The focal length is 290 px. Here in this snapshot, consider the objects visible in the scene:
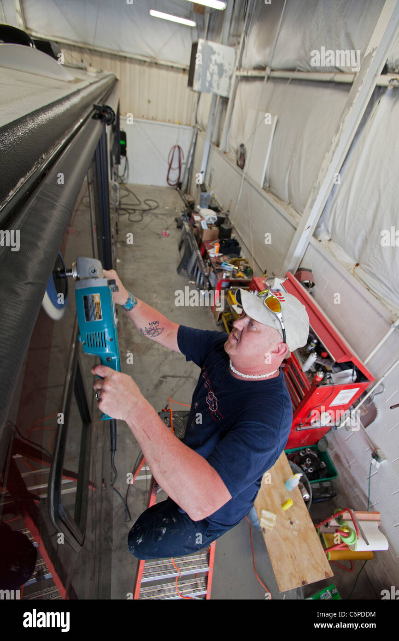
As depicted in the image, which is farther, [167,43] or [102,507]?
[167,43]

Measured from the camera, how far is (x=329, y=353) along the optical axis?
268 cm

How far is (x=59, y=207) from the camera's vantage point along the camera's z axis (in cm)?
71

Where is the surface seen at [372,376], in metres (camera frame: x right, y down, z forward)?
(1.53, 0.49, 2.57)

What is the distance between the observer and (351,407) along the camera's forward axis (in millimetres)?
2873

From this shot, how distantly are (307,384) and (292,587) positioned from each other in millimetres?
1426

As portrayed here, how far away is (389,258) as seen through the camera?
2506mm

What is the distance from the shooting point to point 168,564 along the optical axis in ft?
6.16

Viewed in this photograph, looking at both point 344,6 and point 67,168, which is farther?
point 344,6

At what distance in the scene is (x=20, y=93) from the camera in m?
1.05

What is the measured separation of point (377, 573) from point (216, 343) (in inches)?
96.7

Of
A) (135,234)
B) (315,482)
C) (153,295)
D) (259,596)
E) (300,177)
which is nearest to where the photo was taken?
(259,596)

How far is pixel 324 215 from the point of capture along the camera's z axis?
3.41 m

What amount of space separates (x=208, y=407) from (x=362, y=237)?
92.1 inches

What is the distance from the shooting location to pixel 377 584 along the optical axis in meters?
2.42

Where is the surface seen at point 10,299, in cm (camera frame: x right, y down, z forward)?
(-28, -3, 44)

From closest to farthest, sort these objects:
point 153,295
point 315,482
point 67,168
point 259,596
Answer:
point 67,168
point 259,596
point 315,482
point 153,295

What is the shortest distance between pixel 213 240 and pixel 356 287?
331cm

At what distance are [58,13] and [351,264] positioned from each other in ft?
33.4

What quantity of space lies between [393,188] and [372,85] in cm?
108

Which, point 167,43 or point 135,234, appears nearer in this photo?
point 135,234

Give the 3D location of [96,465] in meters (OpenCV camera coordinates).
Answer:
(-0.82, 1.15, 2.31)

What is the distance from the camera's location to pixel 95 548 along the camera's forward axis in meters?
1.89
